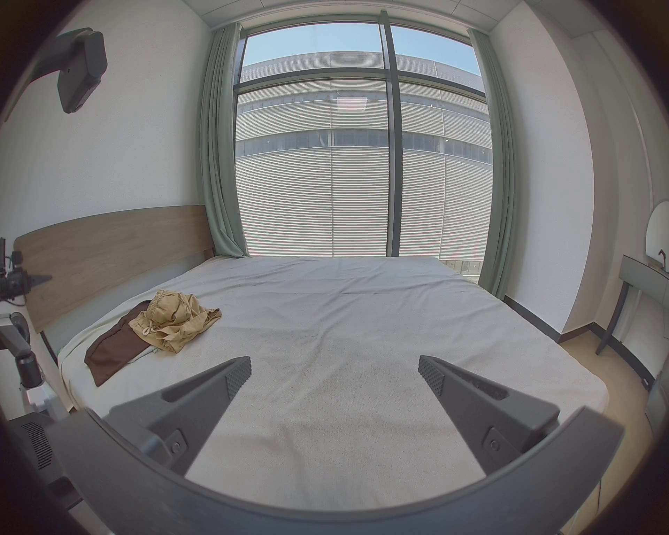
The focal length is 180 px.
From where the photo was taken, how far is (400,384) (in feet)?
1.138

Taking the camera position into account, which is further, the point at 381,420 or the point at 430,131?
the point at 430,131

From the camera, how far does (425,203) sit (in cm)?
135.1

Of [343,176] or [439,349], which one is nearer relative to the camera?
[439,349]

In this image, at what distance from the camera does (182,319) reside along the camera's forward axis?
486 millimetres

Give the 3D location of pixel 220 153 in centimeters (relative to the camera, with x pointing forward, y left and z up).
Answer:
(117.3, 92.8, 93.4)

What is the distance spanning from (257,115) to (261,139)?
263 mm

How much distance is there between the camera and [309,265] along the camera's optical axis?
1228mm

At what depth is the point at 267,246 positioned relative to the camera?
61.44 inches

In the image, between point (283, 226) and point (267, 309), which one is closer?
point (267, 309)

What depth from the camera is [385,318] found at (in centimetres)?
61.2

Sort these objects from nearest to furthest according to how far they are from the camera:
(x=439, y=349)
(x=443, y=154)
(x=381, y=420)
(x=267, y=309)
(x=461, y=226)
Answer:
(x=381, y=420), (x=439, y=349), (x=267, y=309), (x=443, y=154), (x=461, y=226)

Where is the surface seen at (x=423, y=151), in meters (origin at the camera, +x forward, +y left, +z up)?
(1.236, -0.736, 0.955)

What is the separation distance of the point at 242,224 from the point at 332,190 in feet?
2.703

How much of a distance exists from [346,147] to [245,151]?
882 millimetres

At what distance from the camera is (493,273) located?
130.5 cm

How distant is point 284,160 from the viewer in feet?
4.478

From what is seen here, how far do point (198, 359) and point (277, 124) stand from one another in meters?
1.743

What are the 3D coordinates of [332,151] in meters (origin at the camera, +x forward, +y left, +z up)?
(1.353, 0.016, 0.973)

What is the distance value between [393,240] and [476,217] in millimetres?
849

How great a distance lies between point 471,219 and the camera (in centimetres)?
135.2

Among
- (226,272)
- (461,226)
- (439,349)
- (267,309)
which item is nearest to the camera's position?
(439,349)

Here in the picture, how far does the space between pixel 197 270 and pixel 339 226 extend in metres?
1.170
